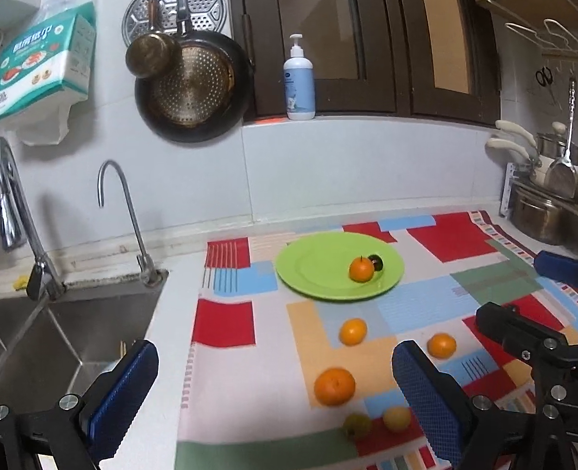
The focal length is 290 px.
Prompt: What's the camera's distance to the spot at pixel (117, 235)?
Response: 56.3 cm

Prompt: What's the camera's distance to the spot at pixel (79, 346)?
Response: 51.1 cm

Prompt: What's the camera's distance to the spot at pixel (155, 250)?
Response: 57.6 cm

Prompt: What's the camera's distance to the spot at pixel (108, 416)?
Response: 5.8 cm

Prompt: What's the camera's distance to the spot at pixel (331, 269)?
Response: 48.1 cm

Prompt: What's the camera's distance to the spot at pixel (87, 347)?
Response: 51.5 cm

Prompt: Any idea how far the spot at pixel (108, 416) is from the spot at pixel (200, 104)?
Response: 49.7 cm

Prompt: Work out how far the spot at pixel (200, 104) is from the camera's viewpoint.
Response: 45.2 cm

